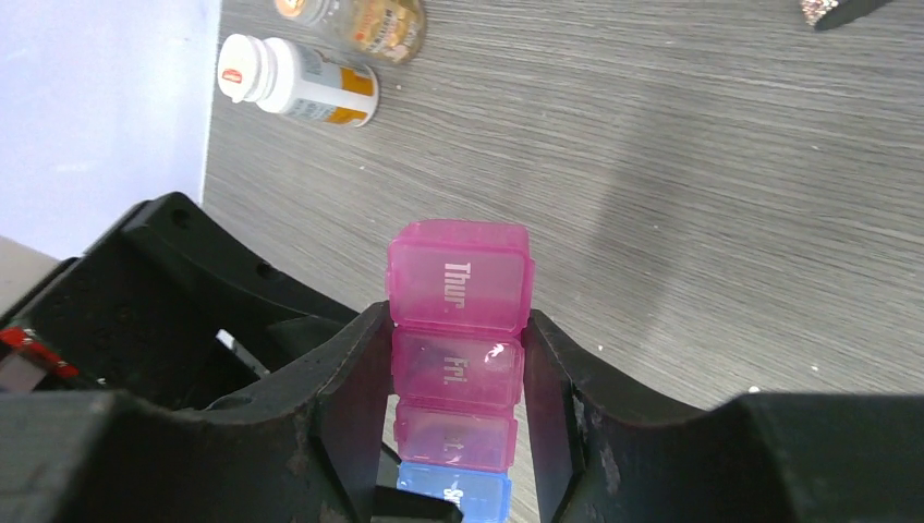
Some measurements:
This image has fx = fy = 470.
From the image, the width of the white pill bottle at x=300, y=82 is estimated at 5 centimeters.
Weighing the white cap at x=242, y=57 against the pill box at x=460, y=262 for camera distance, the nearer is the pill box.
Measured from the camera, the white pill bottle at x=300, y=82 is 32 centimeters away.
Judging from the image, the white pill bottle at x=300, y=82 is about 11 centimeters long.
